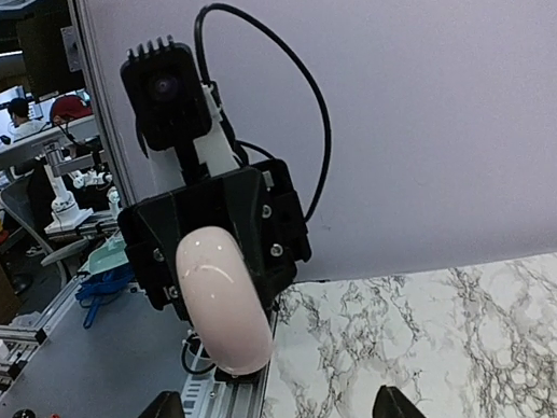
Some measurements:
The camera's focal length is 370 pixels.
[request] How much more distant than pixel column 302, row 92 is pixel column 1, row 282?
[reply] Pixel column 1, row 282 is farther by 151.7 cm.
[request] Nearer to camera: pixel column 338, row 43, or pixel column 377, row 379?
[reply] Pixel column 377, row 379 is nearer the lens.
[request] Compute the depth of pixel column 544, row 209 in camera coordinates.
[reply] Looks like 67.4 cm.
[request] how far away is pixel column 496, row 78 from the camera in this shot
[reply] Around 58.5 cm.
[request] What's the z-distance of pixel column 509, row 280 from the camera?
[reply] The depth is 59.7 cm.
